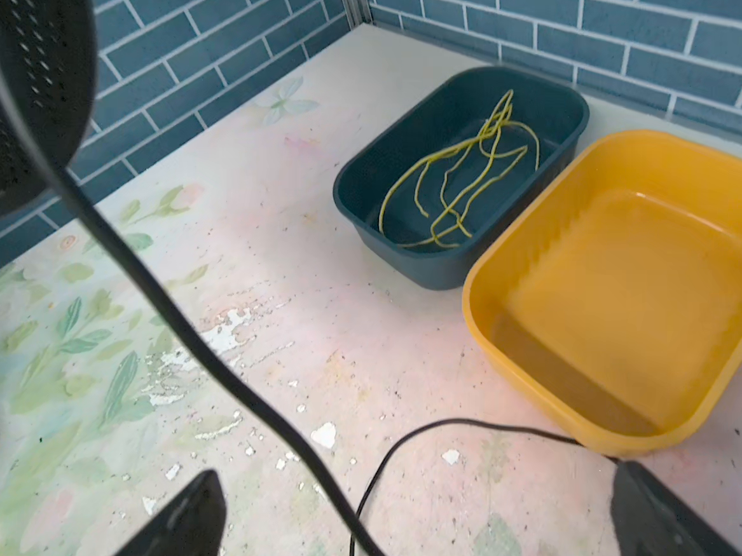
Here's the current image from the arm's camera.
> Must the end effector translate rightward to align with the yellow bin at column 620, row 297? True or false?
True.
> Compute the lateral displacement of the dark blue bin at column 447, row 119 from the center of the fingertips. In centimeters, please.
4.6 to the right
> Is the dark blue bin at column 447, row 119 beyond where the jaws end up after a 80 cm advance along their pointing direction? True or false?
False.
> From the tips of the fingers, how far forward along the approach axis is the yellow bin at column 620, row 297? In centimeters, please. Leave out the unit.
23.4
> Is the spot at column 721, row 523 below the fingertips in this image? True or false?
True.
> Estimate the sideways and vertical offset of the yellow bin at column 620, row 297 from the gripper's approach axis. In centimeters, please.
17.4 to the right, 11.0 down
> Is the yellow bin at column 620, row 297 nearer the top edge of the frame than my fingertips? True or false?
True.
